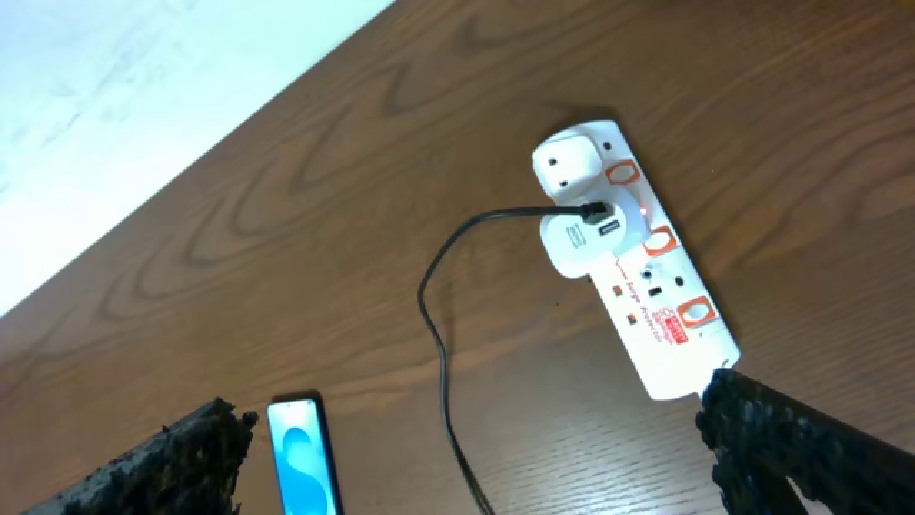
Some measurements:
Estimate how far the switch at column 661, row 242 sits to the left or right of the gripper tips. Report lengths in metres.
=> 0.144 meters to the right
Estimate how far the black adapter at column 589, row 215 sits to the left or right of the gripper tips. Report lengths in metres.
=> 0.088 meters to the right
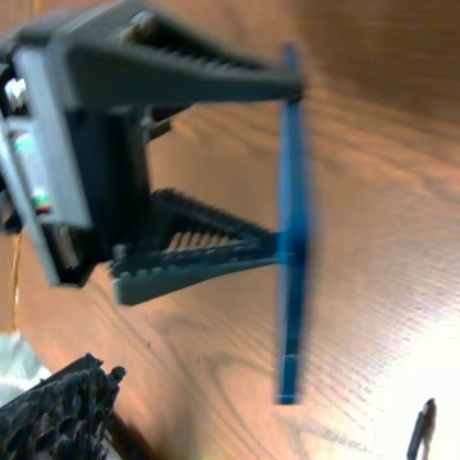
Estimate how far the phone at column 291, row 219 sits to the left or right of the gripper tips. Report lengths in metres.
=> 0.001 meters to the right
